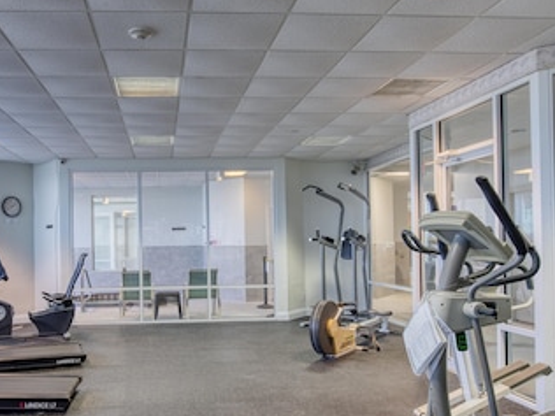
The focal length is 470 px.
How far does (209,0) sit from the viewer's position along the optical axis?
2.87m

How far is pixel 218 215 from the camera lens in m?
8.28

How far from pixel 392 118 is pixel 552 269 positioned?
2786mm

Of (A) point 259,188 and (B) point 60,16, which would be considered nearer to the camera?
(B) point 60,16

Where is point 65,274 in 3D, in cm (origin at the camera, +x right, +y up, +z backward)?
(-359, -113, -735)

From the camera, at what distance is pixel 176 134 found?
6140 millimetres

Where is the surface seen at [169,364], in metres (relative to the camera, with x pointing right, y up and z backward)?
(-1.22, -1.75, -5.00)

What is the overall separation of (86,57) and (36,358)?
3.15m

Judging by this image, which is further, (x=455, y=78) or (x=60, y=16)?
(x=455, y=78)

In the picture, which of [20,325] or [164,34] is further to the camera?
[20,325]

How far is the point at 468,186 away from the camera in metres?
5.47

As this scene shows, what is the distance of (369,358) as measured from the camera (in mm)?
5569

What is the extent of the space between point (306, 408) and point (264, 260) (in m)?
4.77

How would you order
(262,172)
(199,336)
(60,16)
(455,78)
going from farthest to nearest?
(262,172), (199,336), (455,78), (60,16)

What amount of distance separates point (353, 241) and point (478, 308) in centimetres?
518

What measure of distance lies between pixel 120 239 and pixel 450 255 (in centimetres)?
652

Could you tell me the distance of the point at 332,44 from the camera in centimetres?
372

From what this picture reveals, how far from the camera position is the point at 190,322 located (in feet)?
25.2

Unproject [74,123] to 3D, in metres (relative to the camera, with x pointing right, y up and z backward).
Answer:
(-2.42, 1.01, -5.29)

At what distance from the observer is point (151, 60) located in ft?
11.9

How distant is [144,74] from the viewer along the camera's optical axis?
3.92 m

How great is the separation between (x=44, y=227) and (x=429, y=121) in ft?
19.8

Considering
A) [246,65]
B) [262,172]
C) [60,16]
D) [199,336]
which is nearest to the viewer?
[60,16]
